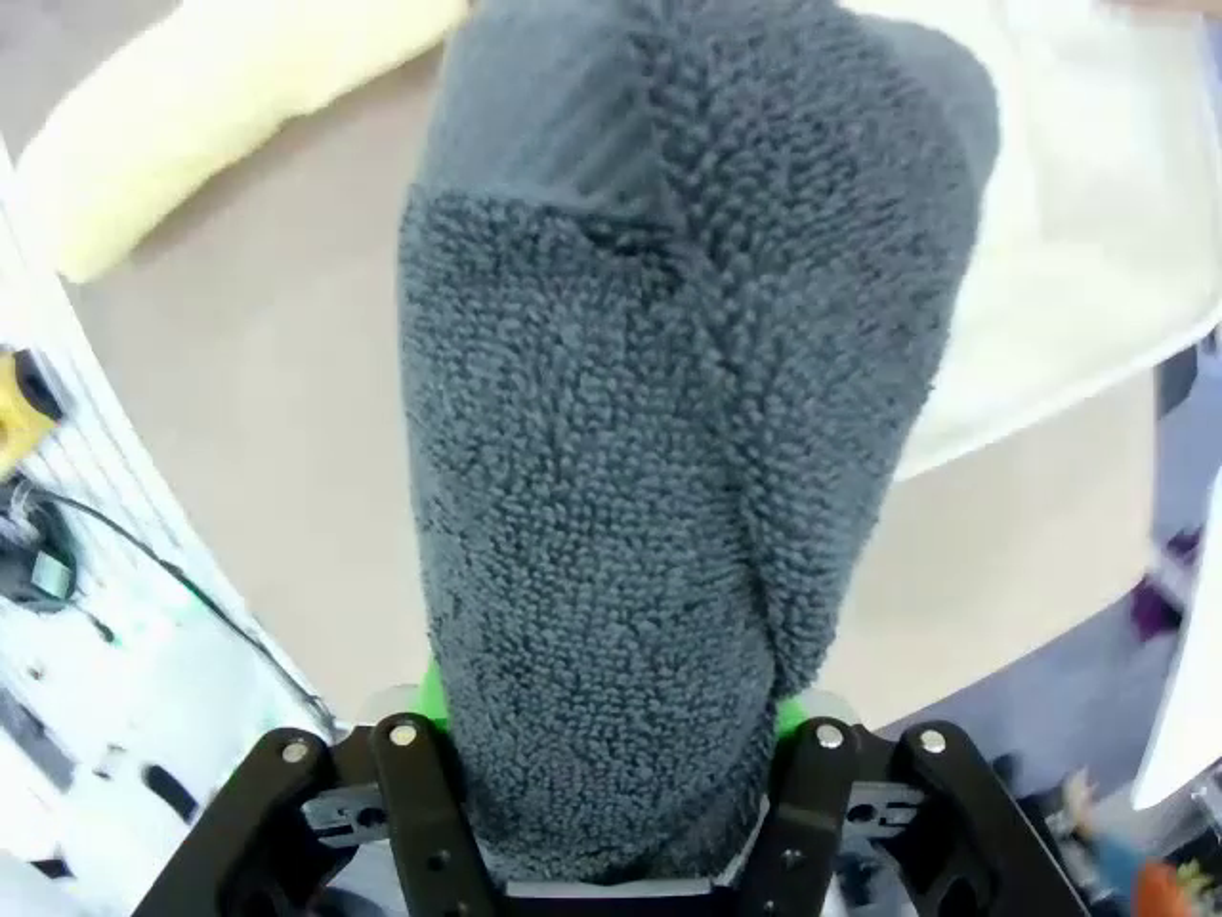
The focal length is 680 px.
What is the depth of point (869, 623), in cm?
40.7
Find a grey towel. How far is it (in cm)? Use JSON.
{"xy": [669, 440], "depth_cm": 7.4}
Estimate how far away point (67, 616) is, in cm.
50.5
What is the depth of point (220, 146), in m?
0.218
